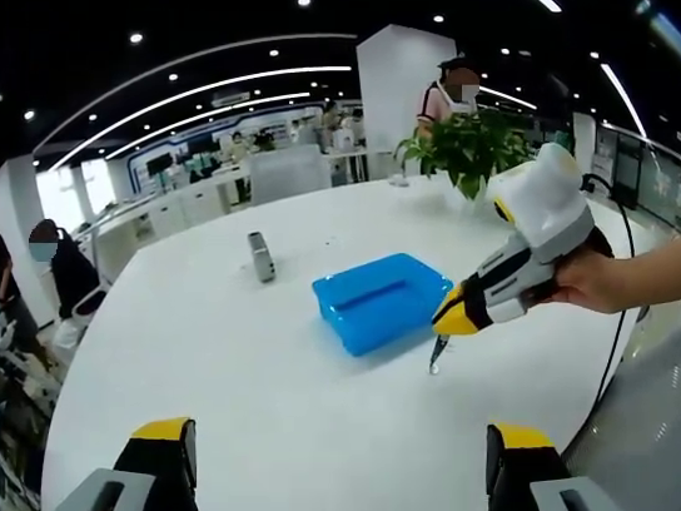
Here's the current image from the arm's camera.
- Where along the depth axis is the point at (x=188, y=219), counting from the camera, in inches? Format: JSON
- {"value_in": 86.4}
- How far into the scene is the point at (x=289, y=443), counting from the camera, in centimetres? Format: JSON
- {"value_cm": 21.3}
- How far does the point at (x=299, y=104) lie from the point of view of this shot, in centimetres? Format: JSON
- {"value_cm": 453.7}
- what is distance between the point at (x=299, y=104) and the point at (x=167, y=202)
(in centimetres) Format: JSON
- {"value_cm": 355.8}
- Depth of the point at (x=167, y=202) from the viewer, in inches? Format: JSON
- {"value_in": 81.1}
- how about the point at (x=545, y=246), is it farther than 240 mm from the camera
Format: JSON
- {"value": false}
